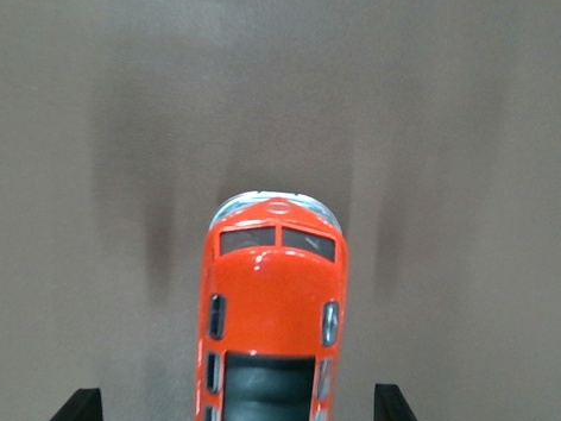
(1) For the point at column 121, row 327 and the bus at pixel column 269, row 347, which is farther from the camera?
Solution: When the point at column 121, row 327 and the bus at pixel column 269, row 347 are compared by camera distance, the farther is the point at column 121, row 327.
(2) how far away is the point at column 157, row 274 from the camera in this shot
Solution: The estimated depth of the point at column 157, row 274 from the camera is 7.3 inches.
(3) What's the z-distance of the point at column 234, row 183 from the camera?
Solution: Relative to the camera, the point at column 234, row 183 sits at a depth of 7.2 inches.
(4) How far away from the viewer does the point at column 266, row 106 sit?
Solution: The distance between the lens and the point at column 266, row 106 is 7.0 inches.
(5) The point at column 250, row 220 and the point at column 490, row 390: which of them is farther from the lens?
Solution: Of the point at column 250, row 220 and the point at column 490, row 390, the more distant from the viewpoint is the point at column 490, row 390.
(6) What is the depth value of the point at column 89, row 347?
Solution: The photo places the point at column 89, row 347 at a depth of 7.5 inches.
